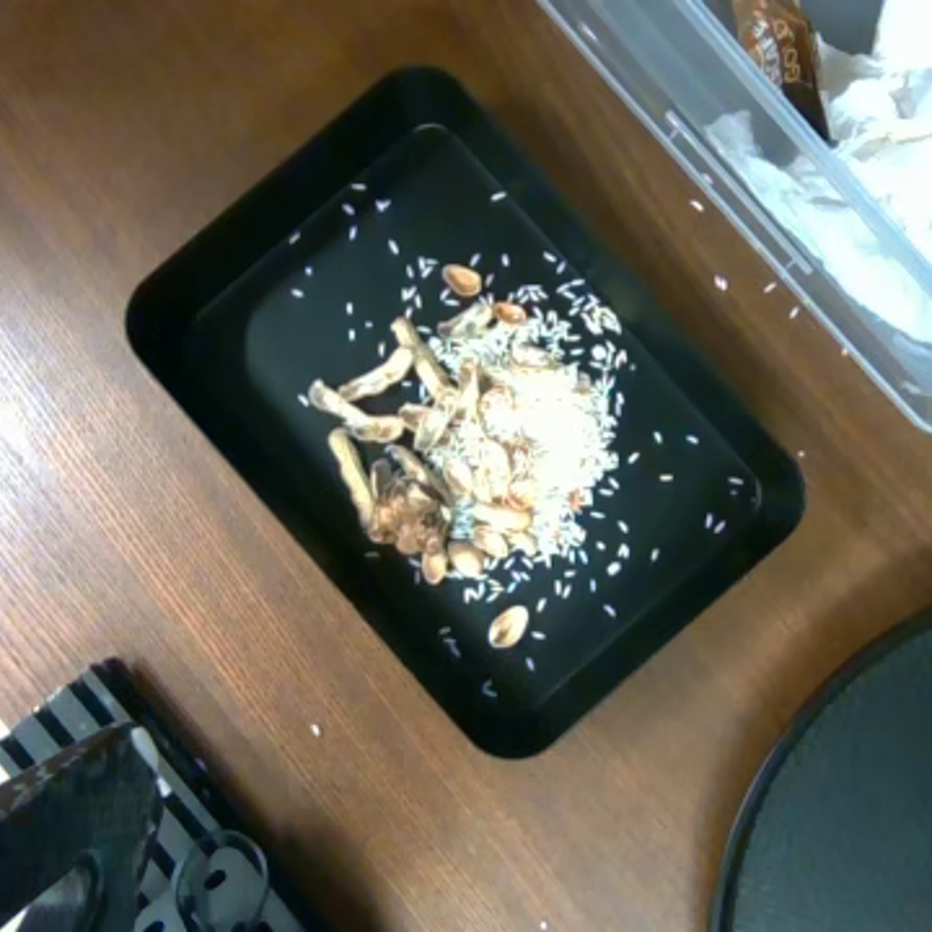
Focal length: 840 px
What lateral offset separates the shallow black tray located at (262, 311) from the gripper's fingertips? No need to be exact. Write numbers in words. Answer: left: fifteen centimetres
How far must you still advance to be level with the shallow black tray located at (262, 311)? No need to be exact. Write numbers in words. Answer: thirty-three centimetres
